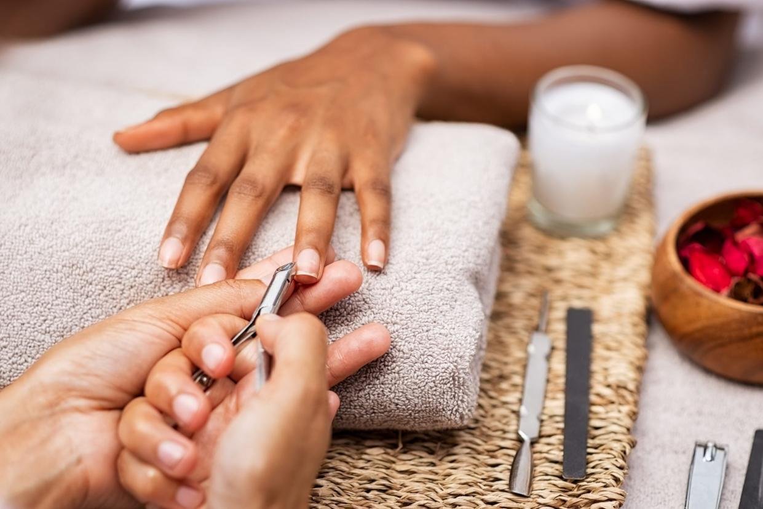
A gripper closing on the silver nail tool located at column 532, row 404 needs an opening of about 10 millimetres.
To grasp the candle glass jar, the gripper must open about 62 millimetres.
The camera is separated from the silver nail tool located at column 532, row 404 by 616 millimetres.
Tip to tip, the candle glass jar measures about 97 millimetres.
The range from the camera to the candle glass jar is 669 millimetres.
